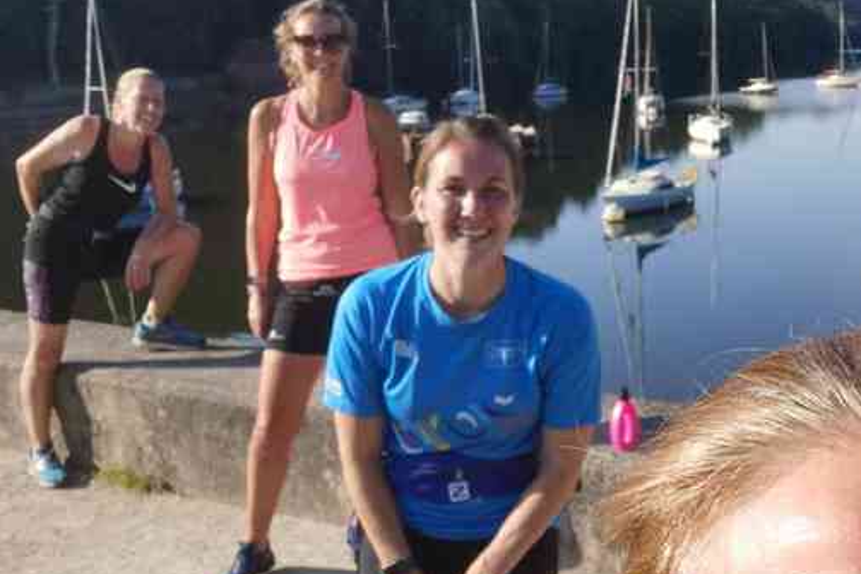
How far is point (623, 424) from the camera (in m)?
4.432
